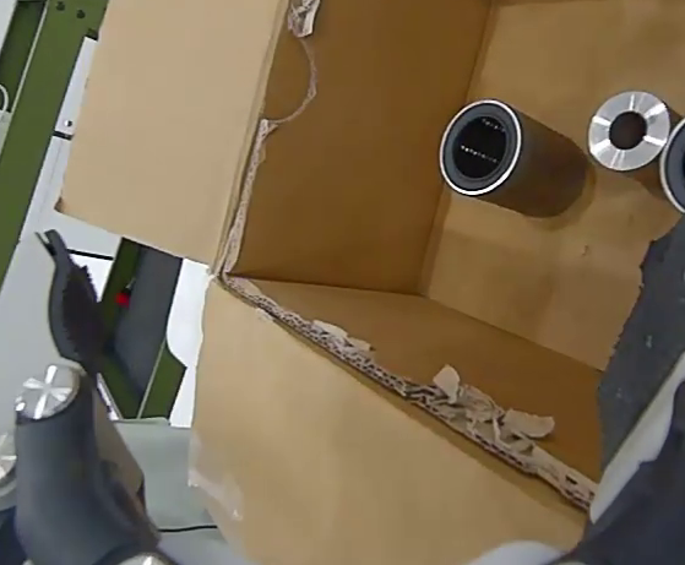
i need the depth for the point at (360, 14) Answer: Looks like 12.5 in.
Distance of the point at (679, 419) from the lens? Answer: It's about 2.8 in away.
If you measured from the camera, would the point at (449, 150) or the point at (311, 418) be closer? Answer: The point at (311, 418) is closer to the camera.
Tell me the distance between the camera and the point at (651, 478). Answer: Close to 2.8 in.
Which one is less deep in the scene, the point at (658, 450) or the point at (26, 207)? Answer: Going with the point at (658, 450).
